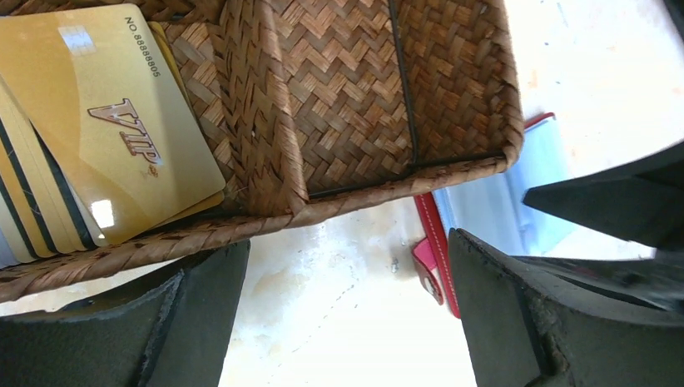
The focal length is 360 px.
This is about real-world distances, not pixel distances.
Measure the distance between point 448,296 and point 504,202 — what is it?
0.080 meters

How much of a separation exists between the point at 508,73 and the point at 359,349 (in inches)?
6.58

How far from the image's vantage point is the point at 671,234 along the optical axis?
20.0 cm

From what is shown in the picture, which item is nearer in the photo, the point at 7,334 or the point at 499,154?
the point at 7,334

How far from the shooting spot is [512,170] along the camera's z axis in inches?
10.47

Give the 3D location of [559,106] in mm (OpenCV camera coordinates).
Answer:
(189, -76, 307)

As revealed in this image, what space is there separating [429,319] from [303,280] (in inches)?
3.76

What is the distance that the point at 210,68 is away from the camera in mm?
171

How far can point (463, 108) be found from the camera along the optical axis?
7.29 inches

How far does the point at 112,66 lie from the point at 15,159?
47 millimetres

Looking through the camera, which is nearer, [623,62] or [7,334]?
[7,334]

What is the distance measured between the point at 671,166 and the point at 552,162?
0.122 metres

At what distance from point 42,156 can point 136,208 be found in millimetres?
35

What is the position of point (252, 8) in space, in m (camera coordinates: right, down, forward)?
(-0.030, -0.061, 0.119)

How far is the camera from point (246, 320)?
0.592 feet

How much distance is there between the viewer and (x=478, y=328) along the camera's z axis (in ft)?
0.379

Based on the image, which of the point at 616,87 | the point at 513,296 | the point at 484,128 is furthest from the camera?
the point at 616,87

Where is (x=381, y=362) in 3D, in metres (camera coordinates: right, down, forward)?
(0.024, 0.102, 0.217)

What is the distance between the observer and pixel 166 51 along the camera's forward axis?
0.158 meters

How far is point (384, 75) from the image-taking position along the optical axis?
219mm

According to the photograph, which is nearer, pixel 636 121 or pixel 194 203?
pixel 194 203

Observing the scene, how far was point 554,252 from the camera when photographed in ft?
0.979

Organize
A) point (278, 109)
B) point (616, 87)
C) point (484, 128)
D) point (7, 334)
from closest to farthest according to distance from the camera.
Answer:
point (7, 334), point (278, 109), point (484, 128), point (616, 87)
